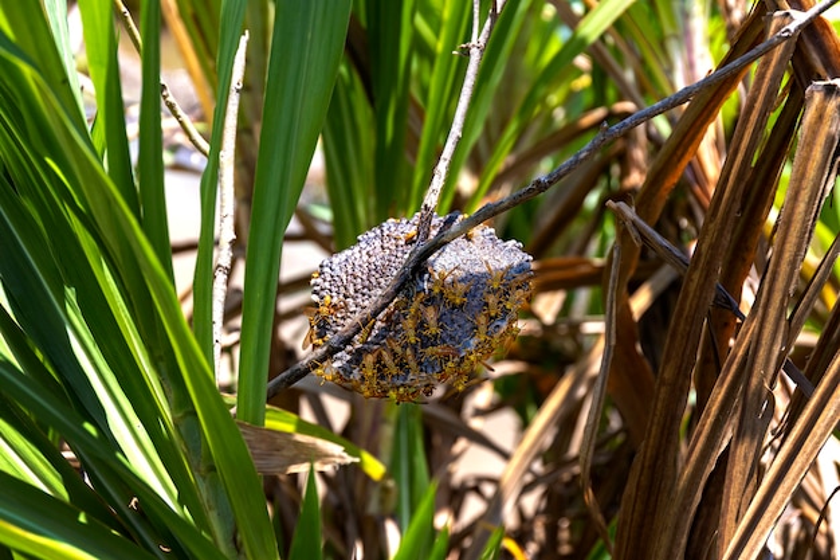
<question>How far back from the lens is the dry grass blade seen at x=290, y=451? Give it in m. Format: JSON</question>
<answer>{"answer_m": 0.845}</answer>
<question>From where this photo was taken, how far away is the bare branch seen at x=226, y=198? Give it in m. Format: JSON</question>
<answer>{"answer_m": 0.850}</answer>
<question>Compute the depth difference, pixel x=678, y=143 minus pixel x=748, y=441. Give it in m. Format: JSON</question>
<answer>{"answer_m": 0.117}</answer>
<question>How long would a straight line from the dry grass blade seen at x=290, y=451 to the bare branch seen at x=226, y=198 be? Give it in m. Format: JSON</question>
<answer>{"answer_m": 0.166}</answer>
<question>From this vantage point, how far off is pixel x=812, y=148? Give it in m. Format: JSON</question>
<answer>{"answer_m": 0.739}</answer>
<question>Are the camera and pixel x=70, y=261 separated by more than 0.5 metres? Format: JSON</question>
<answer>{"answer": true}</answer>
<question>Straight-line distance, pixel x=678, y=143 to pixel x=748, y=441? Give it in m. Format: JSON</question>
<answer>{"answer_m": 0.218}</answer>
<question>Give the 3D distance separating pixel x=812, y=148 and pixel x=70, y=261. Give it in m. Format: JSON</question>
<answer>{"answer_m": 0.423}</answer>
